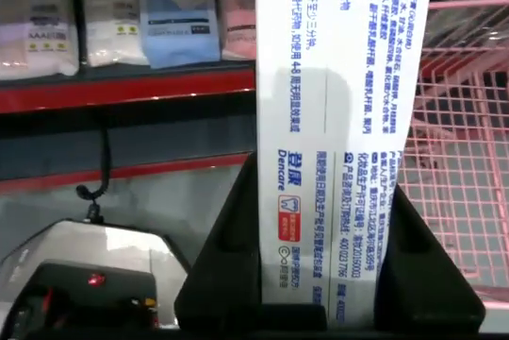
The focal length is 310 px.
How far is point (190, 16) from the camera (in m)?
0.517
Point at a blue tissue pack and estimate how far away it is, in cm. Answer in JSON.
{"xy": [178, 22], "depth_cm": 51.3}
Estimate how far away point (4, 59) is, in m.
0.499
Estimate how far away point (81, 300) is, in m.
0.723
